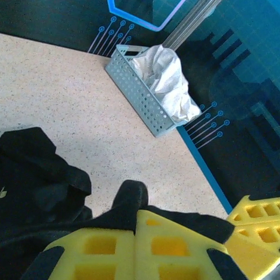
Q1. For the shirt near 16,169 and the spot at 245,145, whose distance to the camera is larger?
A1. The spot at 245,145

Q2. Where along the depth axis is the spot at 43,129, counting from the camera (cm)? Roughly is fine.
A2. 44 cm

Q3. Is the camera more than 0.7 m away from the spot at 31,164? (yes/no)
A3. No

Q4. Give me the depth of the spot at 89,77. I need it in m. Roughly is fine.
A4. 0.62 m

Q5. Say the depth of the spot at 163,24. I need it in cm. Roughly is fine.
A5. 74 cm

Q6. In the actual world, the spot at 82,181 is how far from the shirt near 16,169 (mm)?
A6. 101 mm

